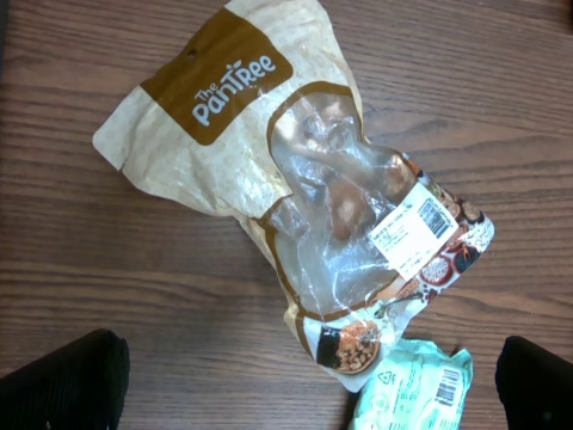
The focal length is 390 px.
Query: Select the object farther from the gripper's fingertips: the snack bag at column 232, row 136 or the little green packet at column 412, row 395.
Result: little green packet
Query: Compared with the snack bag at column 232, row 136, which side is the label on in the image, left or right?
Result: right
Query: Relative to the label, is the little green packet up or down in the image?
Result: down
